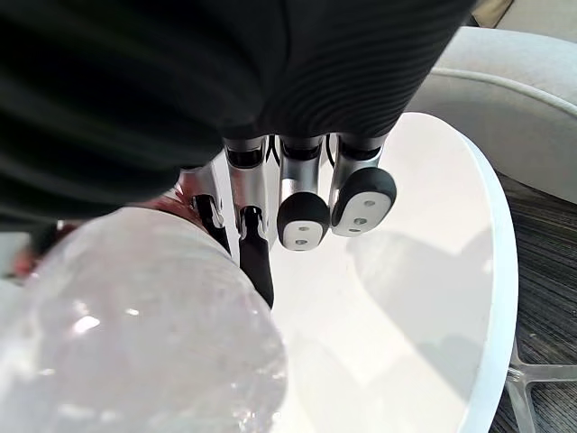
What's the as-the-crow-flies distance from the spot at (x=559, y=291) to the spot at (x=15, y=106)?
1) 48.9 cm 2) 82.7 cm

2) 82.7 cm

What's the as-the-crow-flies distance from the spot at (x=309, y=97) to the spot at (x=151, y=198)?
1) 3.1 cm 2) 8.3 cm 3) 13.5 cm 4) 5.1 cm

4) 5.1 cm

What's the as-the-crow-flies distance from the spot at (x=349, y=130) to the spot at (x=335, y=314)?
1) 25.5 cm 2) 38.7 cm

1) 25.5 cm

Estimate how far from the lens the spot at (x=335, y=314) is.
1) 29.3 cm 2) 45.8 cm

1) 29.3 cm

Can you tell how far the spot at (x=559, y=291) is from the camera?
1) 56.0 cm 2) 224.2 cm 3) 141.2 cm 4) 88.9 cm

1) 56.0 cm

When you look at this picture and think about how far things are from the camera, which would you say is nearer, the spot at (x=349, y=130) or the spot at (x=15, y=106)?
1) the spot at (x=349, y=130) 2) the spot at (x=15, y=106)

2) the spot at (x=15, y=106)

Tell me if the spot at (x=43, y=266) is nearer to the camera than 20 cm.
1) Yes 2) No

1) Yes

Along the viewing direction, how far away is the spot at (x=309, y=97)?
1) 5.4 cm 2) 8.4 cm 3) 3.5 cm

1) 5.4 cm

